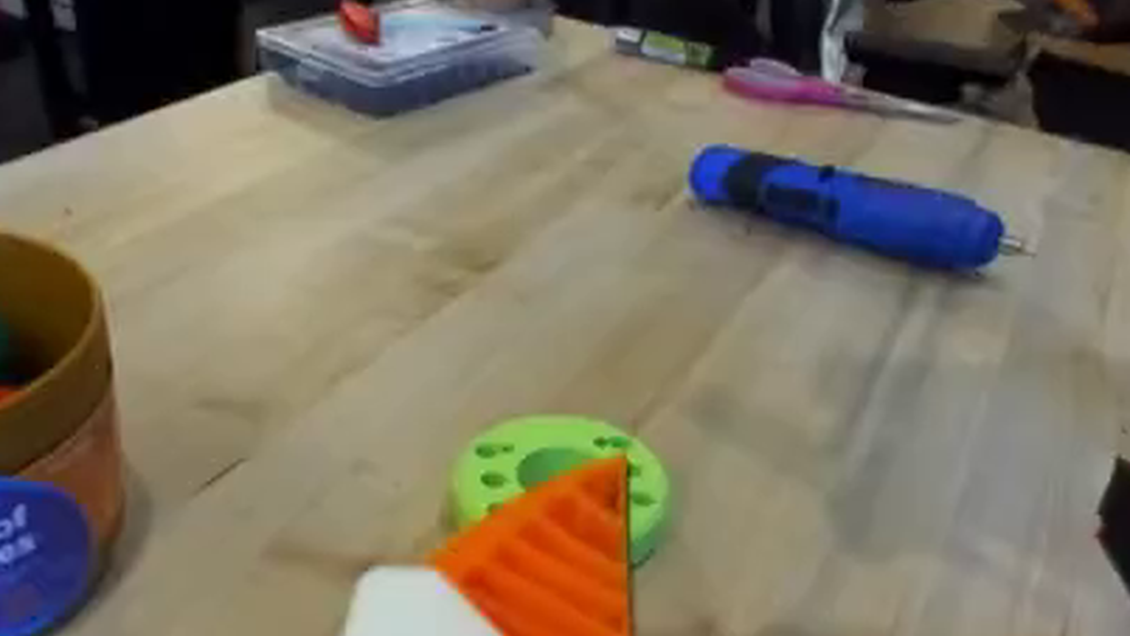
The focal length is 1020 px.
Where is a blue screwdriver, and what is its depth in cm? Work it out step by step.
Pixel: (847, 209)
Endpoints: (689, 168), (1002, 247)
Apparent span = √((1002 − 689)² + (247 − 168)²) = 323 px
Actual span ≈ 20.7 cm
Distance from the camera = focal length × actual span ÷ apparent span = 1020 × 20.7 ÷ 323 = 65.4 cm
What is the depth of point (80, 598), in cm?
36.1
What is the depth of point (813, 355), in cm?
55.5
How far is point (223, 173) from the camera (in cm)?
65.3
